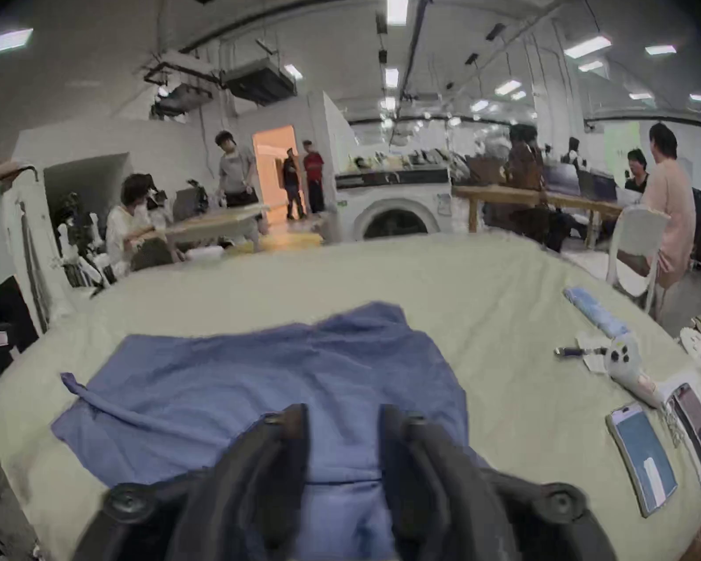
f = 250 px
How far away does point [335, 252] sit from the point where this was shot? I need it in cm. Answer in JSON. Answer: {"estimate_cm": 88.4}
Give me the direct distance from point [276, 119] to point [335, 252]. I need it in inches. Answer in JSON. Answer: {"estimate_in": 239.9}
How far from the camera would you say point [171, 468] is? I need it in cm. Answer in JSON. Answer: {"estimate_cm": 17.4}
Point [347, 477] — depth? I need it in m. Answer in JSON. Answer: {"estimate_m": 0.173}
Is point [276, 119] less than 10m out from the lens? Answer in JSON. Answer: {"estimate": true}
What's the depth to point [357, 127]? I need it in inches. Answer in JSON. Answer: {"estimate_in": 273.6}
